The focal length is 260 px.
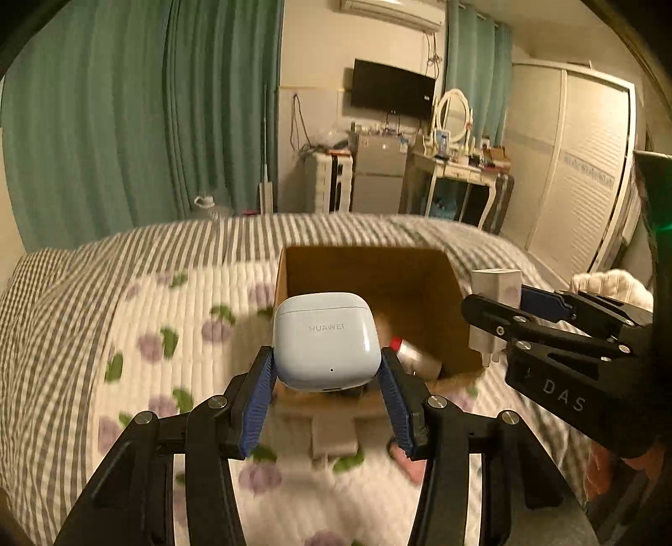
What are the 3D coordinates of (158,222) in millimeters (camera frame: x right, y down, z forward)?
(-1208, -464, 1533)

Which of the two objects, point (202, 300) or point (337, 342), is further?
point (202, 300)

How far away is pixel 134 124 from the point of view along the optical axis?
1010mm

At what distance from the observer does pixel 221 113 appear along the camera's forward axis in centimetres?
159.1

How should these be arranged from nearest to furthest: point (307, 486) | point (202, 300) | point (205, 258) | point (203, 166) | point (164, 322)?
point (307, 486)
point (164, 322)
point (202, 300)
point (205, 258)
point (203, 166)

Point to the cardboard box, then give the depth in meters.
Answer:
(424,294), 0.379 meters

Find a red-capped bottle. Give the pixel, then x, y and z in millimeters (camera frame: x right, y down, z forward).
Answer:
[405,349], at (102, 79, 313)

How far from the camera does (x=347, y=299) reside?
12.4cm

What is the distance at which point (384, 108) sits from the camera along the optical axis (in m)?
1.700

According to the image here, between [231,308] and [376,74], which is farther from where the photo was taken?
[376,74]

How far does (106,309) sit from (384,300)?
0.453 m

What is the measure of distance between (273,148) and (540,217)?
7.977ft

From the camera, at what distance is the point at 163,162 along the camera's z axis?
156.8 centimetres

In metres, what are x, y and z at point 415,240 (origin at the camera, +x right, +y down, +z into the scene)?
(0.196, -0.103, 0.541)

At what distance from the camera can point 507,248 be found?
1.384 feet

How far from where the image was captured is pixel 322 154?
1595 mm

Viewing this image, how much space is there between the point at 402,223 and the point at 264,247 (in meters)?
0.335

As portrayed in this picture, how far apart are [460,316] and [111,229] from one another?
4.780 feet

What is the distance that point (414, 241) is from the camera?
543 millimetres
